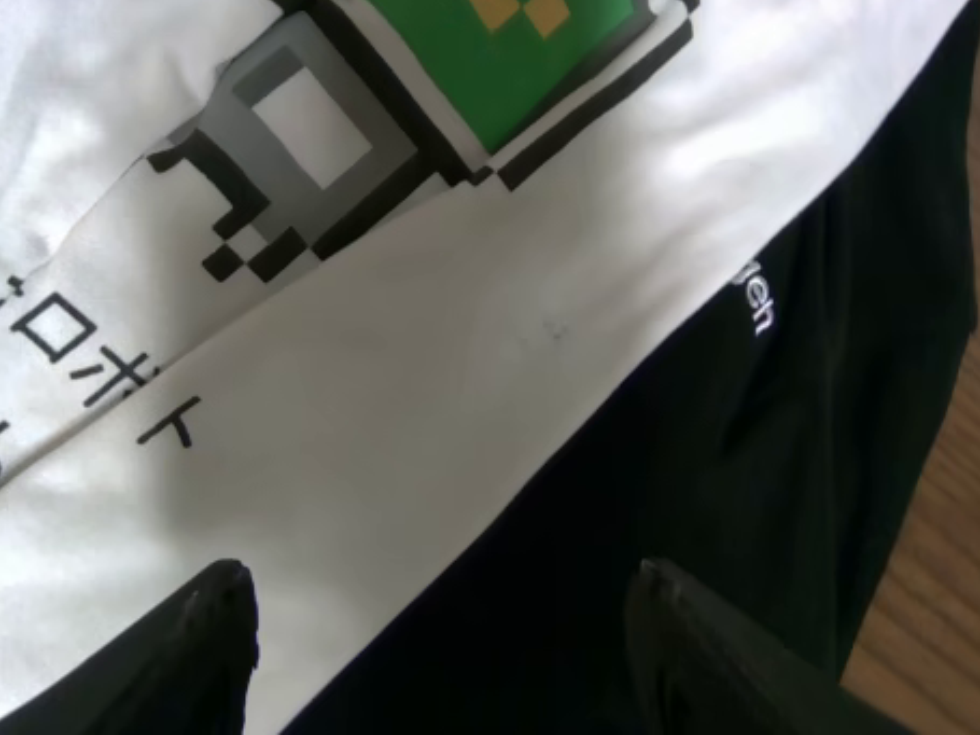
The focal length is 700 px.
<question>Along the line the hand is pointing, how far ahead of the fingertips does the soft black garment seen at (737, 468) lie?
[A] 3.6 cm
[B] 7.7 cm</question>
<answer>[B]</answer>
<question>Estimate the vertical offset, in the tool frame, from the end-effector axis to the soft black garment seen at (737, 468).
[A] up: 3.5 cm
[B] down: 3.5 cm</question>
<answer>[B]</answer>
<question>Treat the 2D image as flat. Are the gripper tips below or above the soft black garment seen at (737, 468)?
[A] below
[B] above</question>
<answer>[A]</answer>
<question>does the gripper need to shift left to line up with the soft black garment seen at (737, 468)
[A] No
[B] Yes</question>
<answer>[A]</answer>
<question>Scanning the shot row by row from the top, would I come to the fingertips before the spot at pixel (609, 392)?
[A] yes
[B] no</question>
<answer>[B]</answer>
